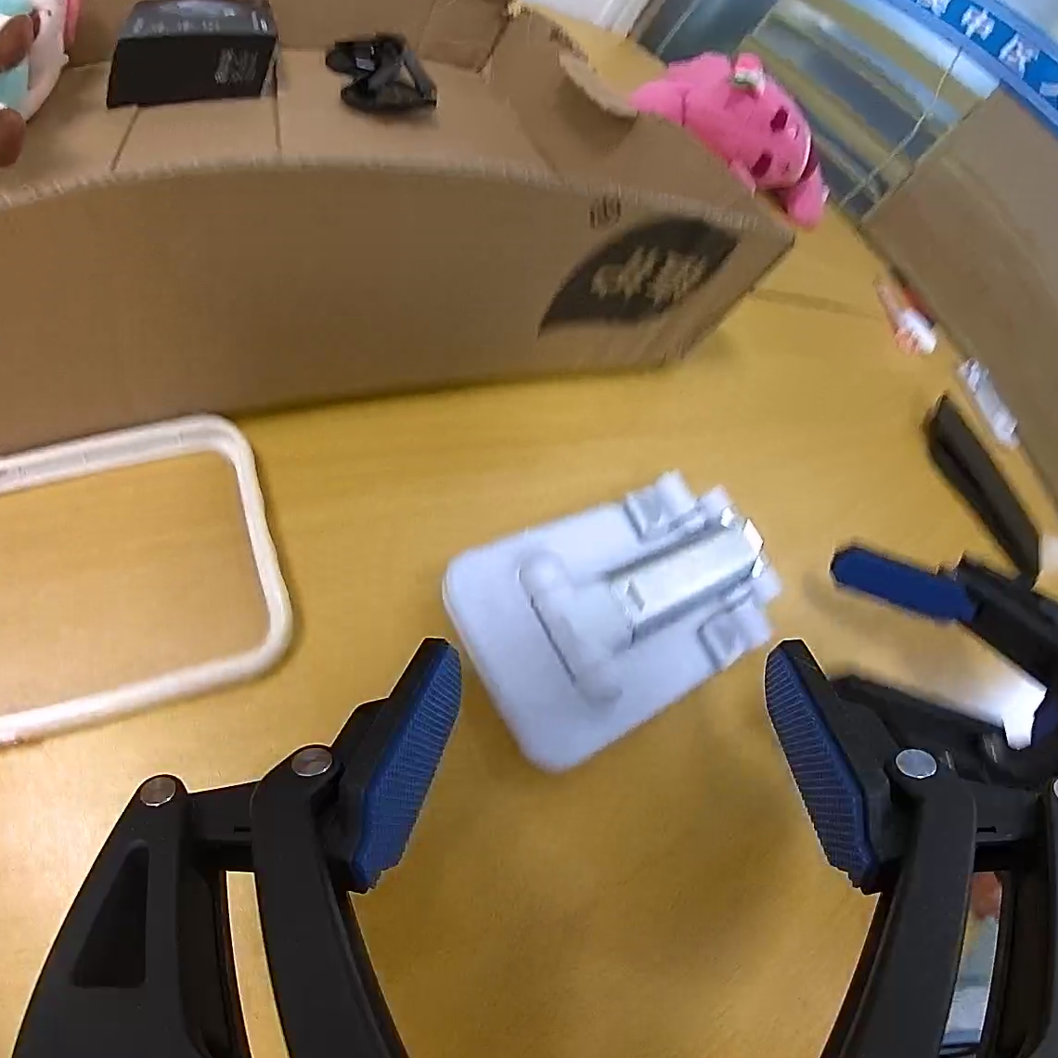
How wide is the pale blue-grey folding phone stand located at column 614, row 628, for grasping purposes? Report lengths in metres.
Something like 0.058 m.
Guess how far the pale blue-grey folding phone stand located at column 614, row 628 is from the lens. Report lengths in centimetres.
Its depth is about 14.4 cm.
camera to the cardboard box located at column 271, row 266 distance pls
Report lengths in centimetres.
Close to 10.6 cm.
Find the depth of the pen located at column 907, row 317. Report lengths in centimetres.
50.6 cm or so.
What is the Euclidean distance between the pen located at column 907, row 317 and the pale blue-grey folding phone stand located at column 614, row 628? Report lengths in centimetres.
Approximately 51.7 cm.
